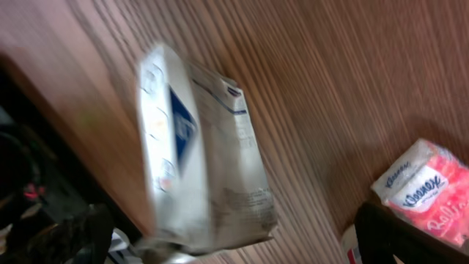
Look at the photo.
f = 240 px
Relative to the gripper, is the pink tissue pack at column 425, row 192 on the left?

no

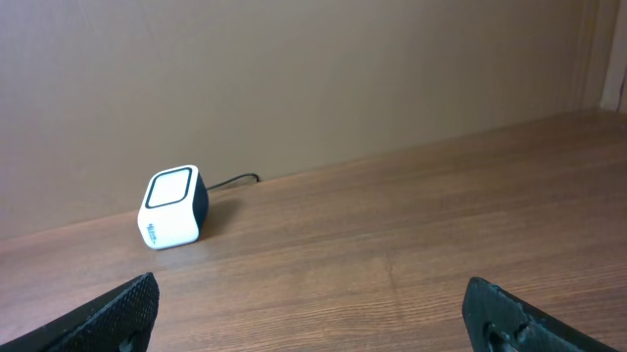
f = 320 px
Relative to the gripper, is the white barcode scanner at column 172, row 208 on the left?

yes

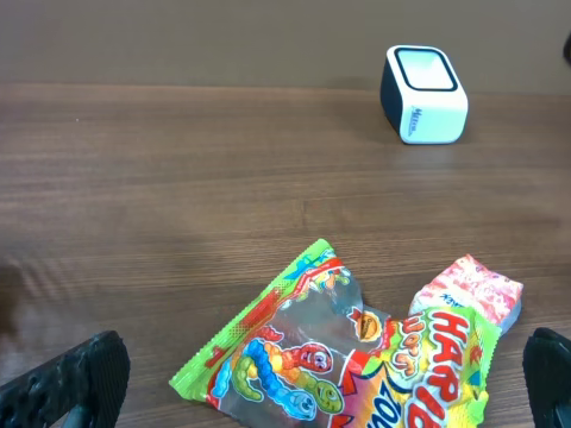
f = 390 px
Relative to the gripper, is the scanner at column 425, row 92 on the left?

no

